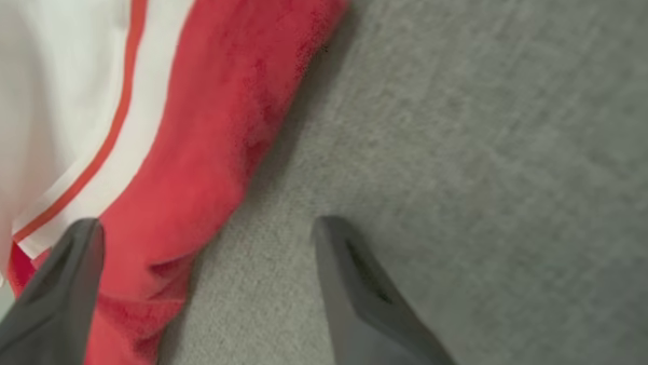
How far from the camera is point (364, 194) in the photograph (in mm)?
94

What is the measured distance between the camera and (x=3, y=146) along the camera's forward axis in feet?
0.43

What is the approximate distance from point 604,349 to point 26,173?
0.13 m

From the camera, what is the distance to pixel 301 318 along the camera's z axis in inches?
4.65

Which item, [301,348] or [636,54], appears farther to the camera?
[301,348]

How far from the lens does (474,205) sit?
82 millimetres

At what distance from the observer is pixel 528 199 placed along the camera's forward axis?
0.08 m

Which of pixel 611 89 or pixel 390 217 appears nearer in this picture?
pixel 611 89

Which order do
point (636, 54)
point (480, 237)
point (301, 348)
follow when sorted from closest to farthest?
point (636, 54) < point (480, 237) < point (301, 348)

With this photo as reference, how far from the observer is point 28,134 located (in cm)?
12.9

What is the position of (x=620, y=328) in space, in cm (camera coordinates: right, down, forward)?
(3.7, 1.9, 7.7)

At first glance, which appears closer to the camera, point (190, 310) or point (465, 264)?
point (465, 264)

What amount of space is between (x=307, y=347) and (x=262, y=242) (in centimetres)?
2.5

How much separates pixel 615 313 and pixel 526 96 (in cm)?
3.0

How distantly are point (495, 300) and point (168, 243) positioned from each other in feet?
0.22

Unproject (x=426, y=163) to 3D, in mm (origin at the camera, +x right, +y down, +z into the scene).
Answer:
(14, -3, 84)

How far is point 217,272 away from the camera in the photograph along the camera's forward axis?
136mm

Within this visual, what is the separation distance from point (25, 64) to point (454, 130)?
101 mm

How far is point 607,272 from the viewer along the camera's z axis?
75 mm

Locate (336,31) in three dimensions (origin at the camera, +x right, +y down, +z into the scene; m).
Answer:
(0.002, -0.024, 0.088)

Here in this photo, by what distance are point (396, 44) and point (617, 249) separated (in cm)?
3.7

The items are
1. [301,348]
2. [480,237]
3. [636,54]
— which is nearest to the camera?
[636,54]

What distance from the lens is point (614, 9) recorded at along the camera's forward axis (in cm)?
6.3
